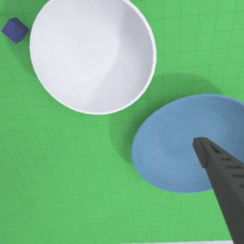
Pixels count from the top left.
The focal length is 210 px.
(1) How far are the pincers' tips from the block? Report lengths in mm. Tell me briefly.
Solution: 195 millimetres from the fingertips.
